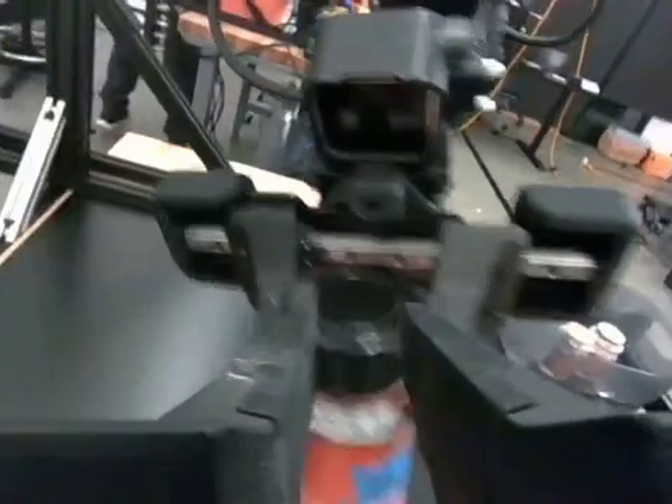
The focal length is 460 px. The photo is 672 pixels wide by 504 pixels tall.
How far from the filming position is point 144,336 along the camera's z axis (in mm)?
394

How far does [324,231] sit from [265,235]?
30mm

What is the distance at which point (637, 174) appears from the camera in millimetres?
4788

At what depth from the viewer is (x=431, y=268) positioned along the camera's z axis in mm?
184

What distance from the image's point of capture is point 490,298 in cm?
16.7

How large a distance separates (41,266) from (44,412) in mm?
161

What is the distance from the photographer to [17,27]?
2.795 m

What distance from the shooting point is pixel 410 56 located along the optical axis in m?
0.151

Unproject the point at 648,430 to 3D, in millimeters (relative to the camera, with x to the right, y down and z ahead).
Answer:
(26, 15, 38)

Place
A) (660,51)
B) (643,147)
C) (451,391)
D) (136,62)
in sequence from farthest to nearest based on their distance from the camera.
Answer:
1. (643,147)
2. (660,51)
3. (136,62)
4. (451,391)

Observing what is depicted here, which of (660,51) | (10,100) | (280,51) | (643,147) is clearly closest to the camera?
(280,51)

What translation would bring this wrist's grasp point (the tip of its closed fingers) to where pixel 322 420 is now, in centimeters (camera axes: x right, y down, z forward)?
(-1.2, 3.7, 3.8)

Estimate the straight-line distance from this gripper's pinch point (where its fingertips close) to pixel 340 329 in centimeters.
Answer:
3.1

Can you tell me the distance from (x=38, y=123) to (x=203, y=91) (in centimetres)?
107.3

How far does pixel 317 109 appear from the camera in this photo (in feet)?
0.552

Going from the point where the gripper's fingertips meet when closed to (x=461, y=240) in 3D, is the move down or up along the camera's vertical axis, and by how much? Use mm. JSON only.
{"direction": "up", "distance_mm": 22}

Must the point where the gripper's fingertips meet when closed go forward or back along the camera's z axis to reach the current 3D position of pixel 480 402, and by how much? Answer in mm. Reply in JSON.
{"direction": "back", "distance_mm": 43}

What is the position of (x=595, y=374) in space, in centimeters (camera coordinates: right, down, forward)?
(28.5, 13.5, 50.7)

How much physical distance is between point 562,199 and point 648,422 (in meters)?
0.144

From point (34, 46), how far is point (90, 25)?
9.601ft

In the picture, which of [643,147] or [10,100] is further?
[643,147]

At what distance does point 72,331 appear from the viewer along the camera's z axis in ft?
1.226

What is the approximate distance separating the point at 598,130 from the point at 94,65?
17.848ft

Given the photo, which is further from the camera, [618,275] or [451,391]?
[618,275]

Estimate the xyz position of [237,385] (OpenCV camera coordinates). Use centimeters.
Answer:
(-1.5, 2.0, 6.7)

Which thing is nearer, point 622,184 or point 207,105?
point 207,105

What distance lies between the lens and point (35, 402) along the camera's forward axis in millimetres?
318
